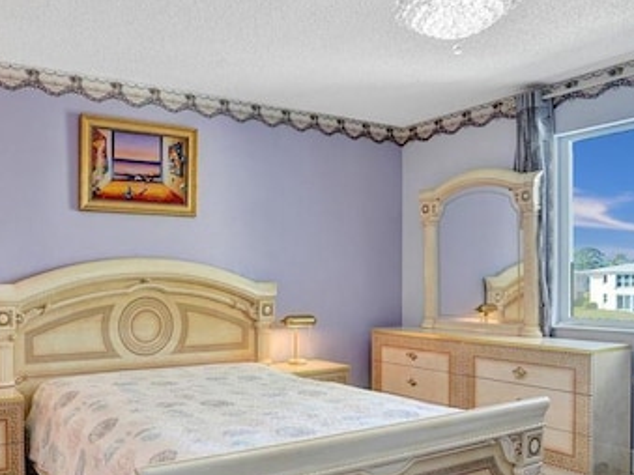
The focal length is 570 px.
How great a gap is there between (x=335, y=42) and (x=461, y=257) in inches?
86.8

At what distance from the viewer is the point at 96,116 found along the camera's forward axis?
3.79m

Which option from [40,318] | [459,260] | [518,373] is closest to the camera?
[40,318]

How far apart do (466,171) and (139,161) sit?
2.66 metres

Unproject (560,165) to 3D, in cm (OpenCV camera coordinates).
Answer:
(170, -50, 459)

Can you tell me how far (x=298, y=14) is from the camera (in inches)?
121

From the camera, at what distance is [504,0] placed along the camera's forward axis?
2436 millimetres

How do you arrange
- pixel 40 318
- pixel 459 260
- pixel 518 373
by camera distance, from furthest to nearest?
1. pixel 459 260
2. pixel 518 373
3. pixel 40 318

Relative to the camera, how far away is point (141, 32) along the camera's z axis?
314cm

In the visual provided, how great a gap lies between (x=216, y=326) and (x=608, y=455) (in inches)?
102

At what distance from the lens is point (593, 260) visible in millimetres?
4462

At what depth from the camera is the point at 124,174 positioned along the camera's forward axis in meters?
3.91

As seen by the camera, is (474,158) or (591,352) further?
(474,158)

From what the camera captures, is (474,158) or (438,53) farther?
(474,158)

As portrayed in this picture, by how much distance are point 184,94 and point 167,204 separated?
85 centimetres

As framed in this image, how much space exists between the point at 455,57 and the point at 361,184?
1673 mm

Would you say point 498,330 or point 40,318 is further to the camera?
point 498,330

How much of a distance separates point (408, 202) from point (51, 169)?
325cm

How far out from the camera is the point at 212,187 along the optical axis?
4.38 metres

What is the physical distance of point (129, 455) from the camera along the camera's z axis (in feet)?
6.64

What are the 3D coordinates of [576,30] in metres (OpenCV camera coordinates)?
(1.38, -1.12, 3.56)

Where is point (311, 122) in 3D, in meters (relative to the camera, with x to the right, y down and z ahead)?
(-0.08, -0.96, 5.00)

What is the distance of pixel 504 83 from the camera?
4452 mm
